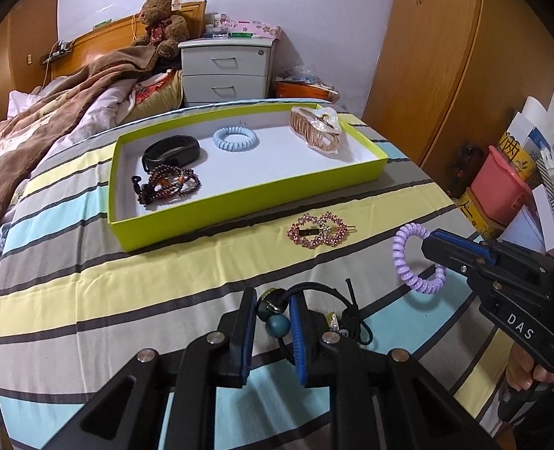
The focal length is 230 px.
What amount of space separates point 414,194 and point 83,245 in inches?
14.29

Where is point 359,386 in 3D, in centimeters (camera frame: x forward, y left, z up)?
(4.9, -2.3, -4.5)

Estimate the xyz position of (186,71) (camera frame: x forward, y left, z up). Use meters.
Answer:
(0.790, 0.394, 0.687)

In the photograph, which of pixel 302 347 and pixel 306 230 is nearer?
pixel 302 347

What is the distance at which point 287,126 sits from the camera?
30.9 centimetres

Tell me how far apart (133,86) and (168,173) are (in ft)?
2.736

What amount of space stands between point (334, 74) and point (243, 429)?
61.13 inches

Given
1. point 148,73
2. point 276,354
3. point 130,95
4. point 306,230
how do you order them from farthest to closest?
point 148,73, point 130,95, point 306,230, point 276,354

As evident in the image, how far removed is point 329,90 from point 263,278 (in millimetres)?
1242

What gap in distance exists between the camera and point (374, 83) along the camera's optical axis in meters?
1.110

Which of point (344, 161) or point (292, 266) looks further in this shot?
point (344, 161)

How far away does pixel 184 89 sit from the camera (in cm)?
86.1

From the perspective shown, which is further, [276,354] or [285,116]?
[285,116]

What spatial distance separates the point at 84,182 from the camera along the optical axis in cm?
19.6

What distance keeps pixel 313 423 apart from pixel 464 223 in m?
0.297

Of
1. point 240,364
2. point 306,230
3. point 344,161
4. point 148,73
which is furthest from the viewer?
point 148,73

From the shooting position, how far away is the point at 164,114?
311 millimetres

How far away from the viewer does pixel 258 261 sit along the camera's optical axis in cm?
16.5

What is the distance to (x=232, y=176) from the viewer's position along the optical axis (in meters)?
0.219

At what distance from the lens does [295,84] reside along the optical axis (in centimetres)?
106.1

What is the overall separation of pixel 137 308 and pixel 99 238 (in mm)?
79

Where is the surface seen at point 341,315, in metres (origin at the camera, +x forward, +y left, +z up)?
(0.142, -0.044, -0.061)

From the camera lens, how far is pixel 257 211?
0.194 m
